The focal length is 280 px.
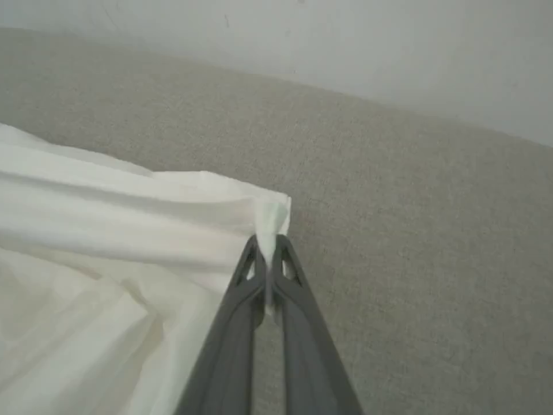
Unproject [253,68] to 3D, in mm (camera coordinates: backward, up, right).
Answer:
(-537, 253, -42)

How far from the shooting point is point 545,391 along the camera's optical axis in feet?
0.550

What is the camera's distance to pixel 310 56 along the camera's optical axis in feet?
1.609

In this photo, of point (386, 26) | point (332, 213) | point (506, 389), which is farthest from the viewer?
point (386, 26)

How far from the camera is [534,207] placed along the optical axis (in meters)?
0.262

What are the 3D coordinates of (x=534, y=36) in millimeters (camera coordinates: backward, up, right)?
(-368, 219, 330)

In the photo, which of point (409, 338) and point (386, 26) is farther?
point (386, 26)

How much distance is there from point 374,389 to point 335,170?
195mm

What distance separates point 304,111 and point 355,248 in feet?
0.656

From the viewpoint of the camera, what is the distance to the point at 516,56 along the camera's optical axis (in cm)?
39.1

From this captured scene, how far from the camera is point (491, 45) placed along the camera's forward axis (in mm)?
394

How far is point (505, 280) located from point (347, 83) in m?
0.397

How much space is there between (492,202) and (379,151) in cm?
11.6

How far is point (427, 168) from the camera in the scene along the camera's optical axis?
0.965 ft

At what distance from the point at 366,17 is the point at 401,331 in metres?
0.427

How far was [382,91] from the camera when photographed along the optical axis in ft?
1.609

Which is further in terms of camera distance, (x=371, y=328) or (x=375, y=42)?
(x=375, y=42)

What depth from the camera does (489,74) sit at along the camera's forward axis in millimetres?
418

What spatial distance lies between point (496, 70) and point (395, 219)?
0.331 meters

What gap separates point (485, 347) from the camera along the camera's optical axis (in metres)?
0.185

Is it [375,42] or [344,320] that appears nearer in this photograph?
[344,320]

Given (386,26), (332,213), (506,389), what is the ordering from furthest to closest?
(386,26), (332,213), (506,389)

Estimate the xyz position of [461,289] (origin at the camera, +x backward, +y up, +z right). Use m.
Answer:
(-0.211, -0.062, 0.140)
